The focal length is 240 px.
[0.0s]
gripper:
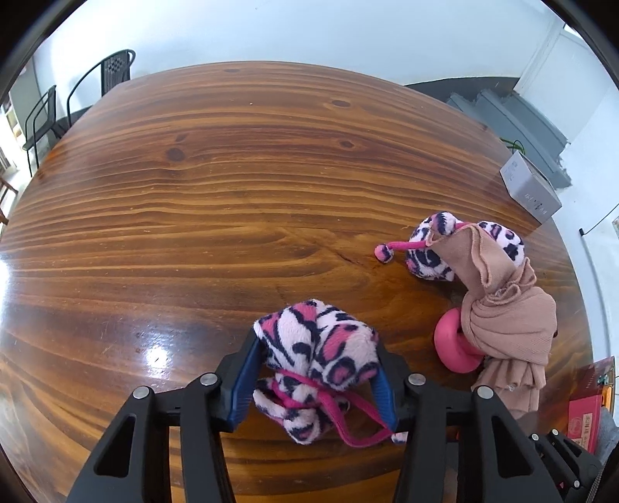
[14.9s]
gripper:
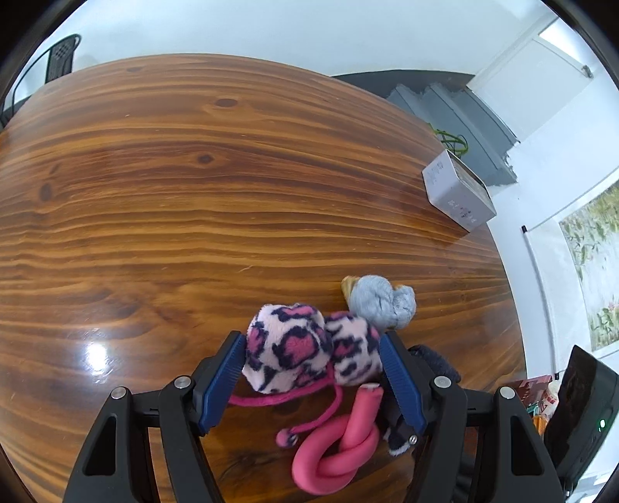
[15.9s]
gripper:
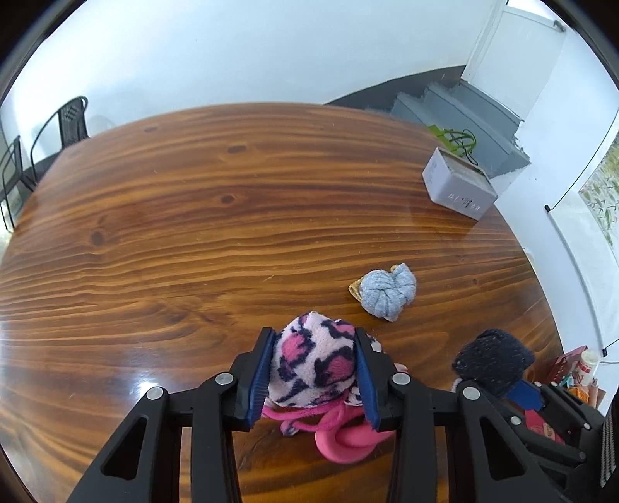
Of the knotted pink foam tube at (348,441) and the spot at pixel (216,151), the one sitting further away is the spot at pixel (216,151).
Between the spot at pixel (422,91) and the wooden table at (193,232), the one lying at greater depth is the spot at pixel (422,91).
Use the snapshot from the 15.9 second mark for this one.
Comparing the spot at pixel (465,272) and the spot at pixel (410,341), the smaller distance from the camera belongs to the spot at pixel (410,341).
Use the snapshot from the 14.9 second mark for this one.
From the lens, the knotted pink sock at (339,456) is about 11.3 centimetres away.
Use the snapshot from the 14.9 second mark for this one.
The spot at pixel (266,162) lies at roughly 20.3 centimetres from the camera.
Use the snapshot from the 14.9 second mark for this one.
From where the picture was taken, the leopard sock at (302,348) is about 10.7 centimetres away.
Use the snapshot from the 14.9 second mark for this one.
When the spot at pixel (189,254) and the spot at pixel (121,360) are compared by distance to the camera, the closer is the spot at pixel (121,360).
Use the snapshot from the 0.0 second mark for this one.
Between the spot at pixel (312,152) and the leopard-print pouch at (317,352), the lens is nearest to the leopard-print pouch at (317,352).
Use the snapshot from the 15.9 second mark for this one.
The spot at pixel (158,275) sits 18.8 centimetres from the camera.
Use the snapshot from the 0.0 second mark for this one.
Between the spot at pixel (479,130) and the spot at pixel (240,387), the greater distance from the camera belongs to the spot at pixel (479,130).
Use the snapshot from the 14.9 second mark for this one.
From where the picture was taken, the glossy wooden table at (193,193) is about 16.3 centimetres away.
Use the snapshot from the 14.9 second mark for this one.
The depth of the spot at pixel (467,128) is 99.1 centimetres.
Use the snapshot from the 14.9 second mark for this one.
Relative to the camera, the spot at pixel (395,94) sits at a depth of 127.8 centimetres.
